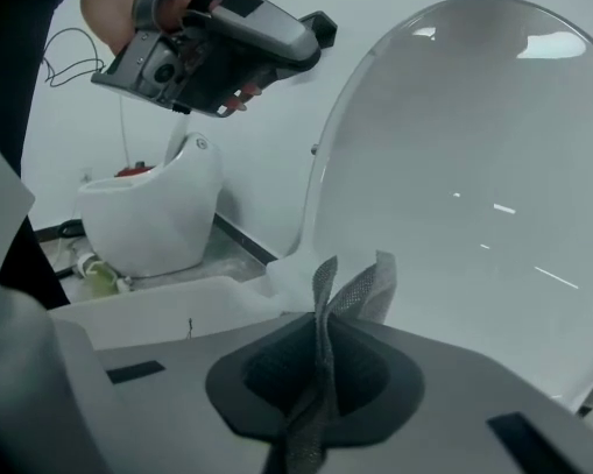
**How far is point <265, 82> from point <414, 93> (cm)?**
15.1 cm

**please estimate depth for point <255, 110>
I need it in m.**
0.775 m

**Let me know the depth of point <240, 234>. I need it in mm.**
1073 mm

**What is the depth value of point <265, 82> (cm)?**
12.4 cm

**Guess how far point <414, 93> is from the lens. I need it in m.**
0.125 m

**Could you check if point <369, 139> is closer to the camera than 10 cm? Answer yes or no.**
no

